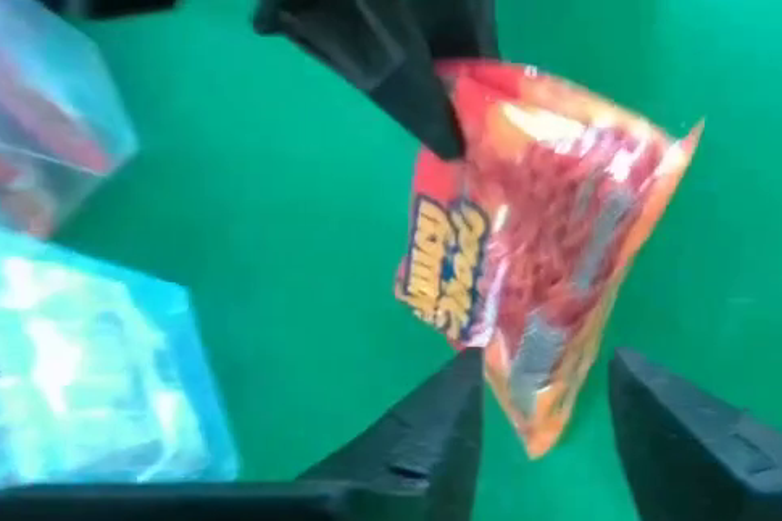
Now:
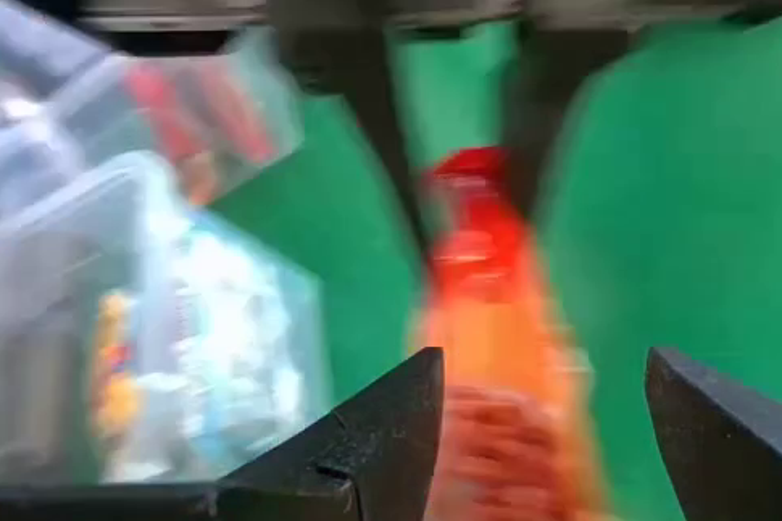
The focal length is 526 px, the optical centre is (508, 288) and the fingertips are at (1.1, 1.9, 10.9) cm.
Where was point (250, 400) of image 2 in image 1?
[109, 431]
